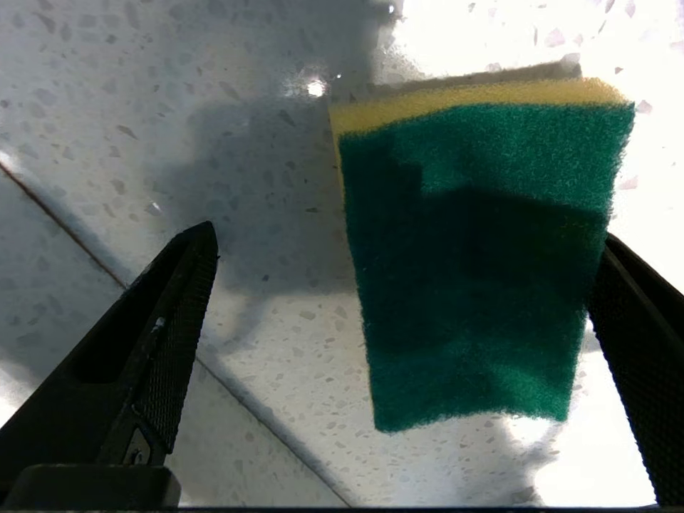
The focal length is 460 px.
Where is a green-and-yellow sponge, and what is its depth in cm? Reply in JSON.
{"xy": [478, 263], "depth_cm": 11.2}
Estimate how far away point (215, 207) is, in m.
0.12
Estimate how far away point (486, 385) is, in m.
0.13
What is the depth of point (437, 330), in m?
0.12
